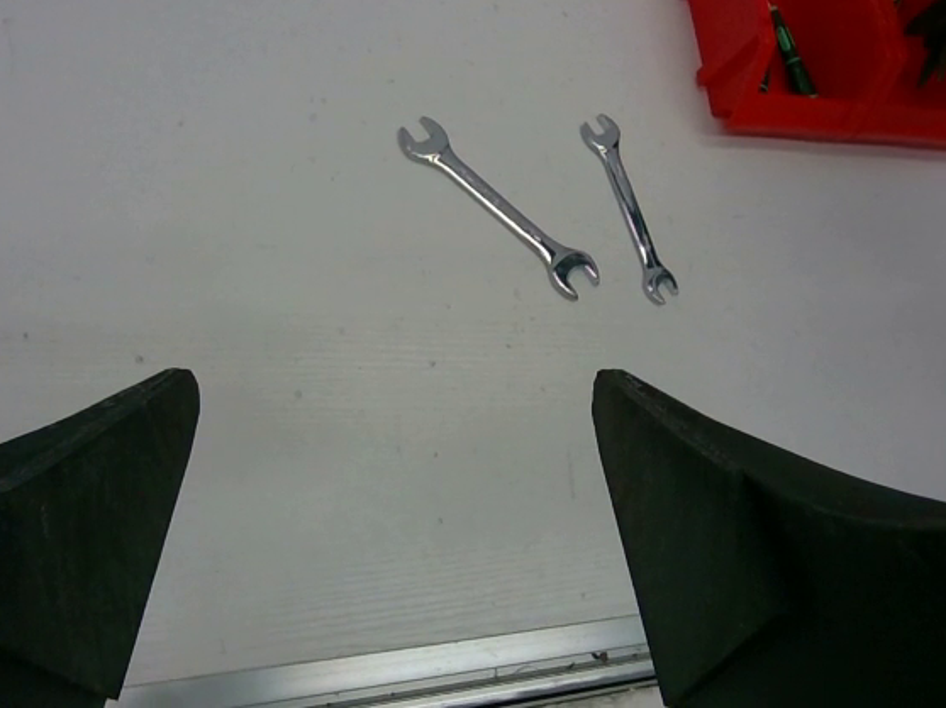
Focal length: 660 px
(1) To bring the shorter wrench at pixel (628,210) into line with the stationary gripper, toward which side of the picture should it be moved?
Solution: left
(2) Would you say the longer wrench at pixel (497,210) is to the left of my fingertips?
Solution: no
